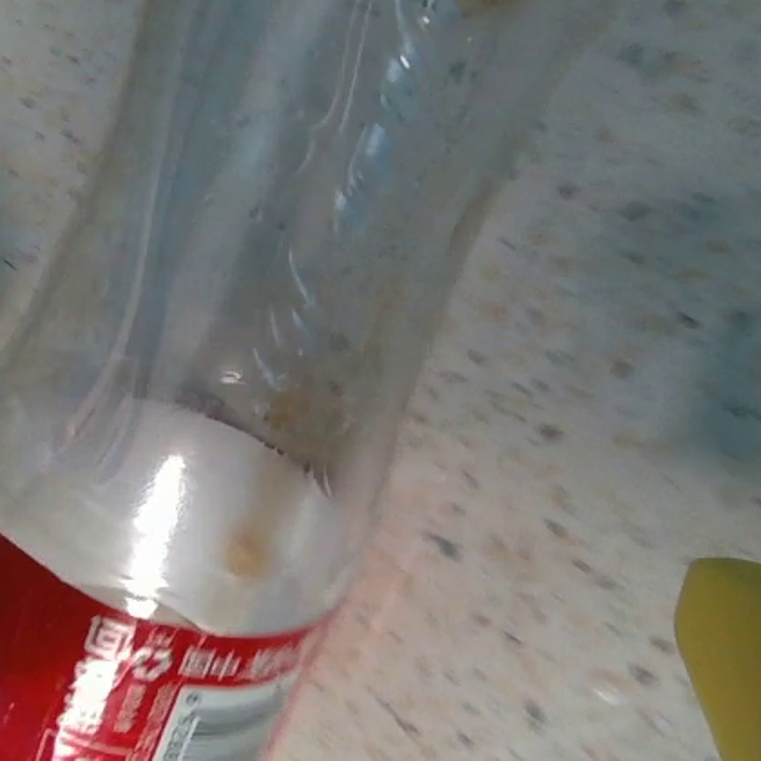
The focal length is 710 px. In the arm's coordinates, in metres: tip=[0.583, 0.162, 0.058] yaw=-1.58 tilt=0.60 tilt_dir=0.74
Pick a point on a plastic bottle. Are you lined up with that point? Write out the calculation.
Plastic bottle: pixel (279, 345)
Spot straight below the gripper: (330, 593)
Gap right in the image ≈ -0.027 m
Gap up in the image ≈ 0.031 m
Image right, in the arm's axes = (cos(yaw), sin(yaw)) = (cos(-1.58), sin(-1.58)) = (-0.009, -1.000)
Image up, in the arm's axes = (-sin(yaw), cos(yaw)) = (1.000, -0.009)
Move = gap right * image right + gap up * image up = -0.027 * (-0.009, -1.000) + 0.031 * (1.000, -0.009) = (0.031, 0.027) m
Goal = tip + move = (0.583, 0.162) + (0.031, 0.027) = (0.614, 0.189) m
Length of the move = sqrt(0.031^2 + 0.027^2) = 0.041 m
Lined up (within 0.02 m)? 0.041 >= 0.02, so no
